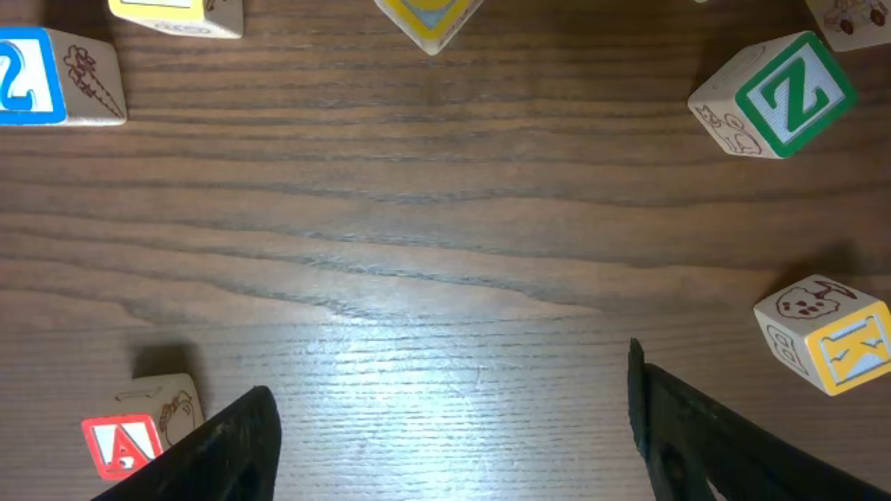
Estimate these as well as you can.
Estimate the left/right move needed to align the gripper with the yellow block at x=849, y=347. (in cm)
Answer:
15.3 cm right
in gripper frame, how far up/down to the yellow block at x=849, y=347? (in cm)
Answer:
3.2 cm down
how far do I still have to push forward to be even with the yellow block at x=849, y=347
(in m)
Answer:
0.067 m
